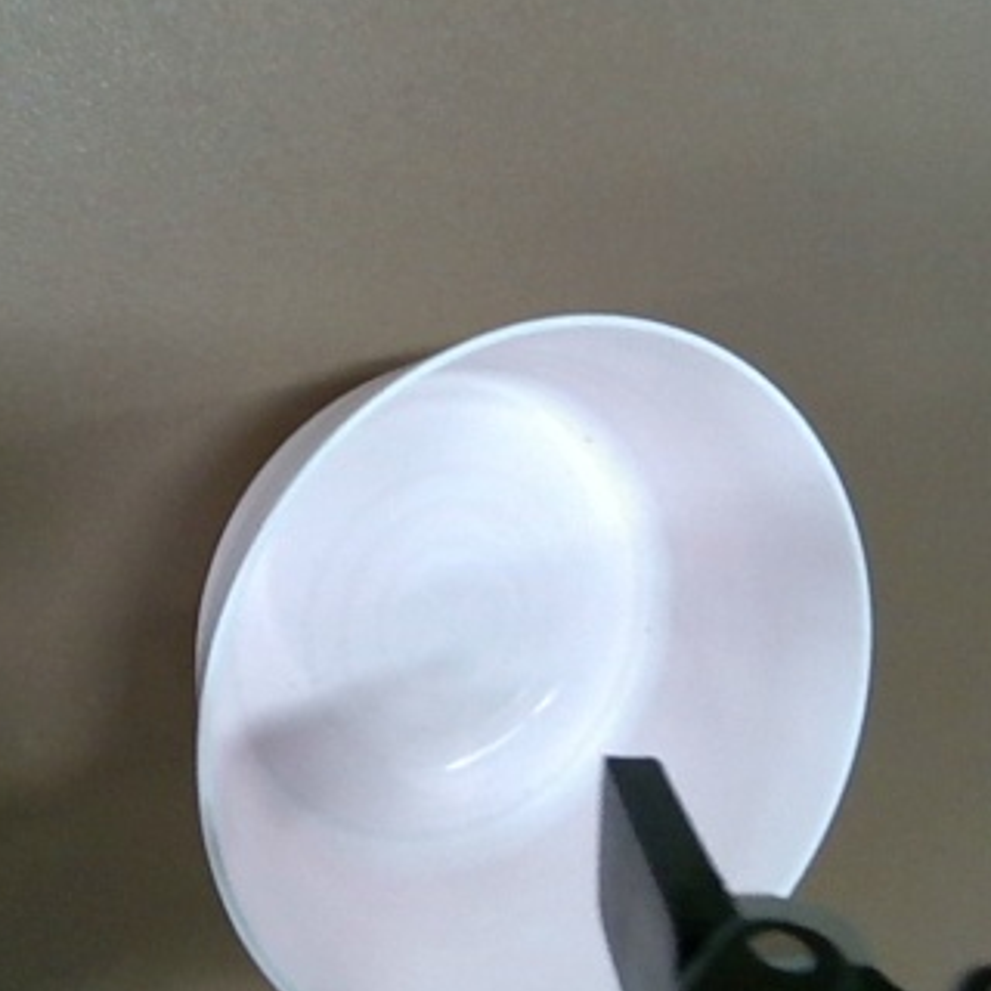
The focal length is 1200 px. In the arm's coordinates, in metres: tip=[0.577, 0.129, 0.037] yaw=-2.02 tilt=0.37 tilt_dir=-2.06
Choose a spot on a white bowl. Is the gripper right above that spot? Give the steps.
White bowl: at (565, 546)
Where the gripper would land: (210, 687)
Offset right in the picture ≈ 0.069 m
Offset up in the picture ≈ 0.016 m
Picture right, in the arm's axes = (cos(yaw), sin(yaw)) = (cos(-2.02), sin(-2.02)) = (-0.434, -0.901)
Picture up, in the arm's axes = (-sin(yaw), cos(yaw)) = (0.901, -0.434)
Move = offset right × picture right + offset up × picture up = 0.069 × (-0.434, -0.901) + 0.016 × (0.901, -0.434) = (-0.016, -0.069) m
New position = tip + move = (0.577, 0.129) + (-0.016, -0.069) = (0.561, 0.060) m
Length of the move = √((-0.016)² + (-0.069)²) = 0.071 m
Lined up (within 0.02 m)? 0.071 ≥ 0.02, so no
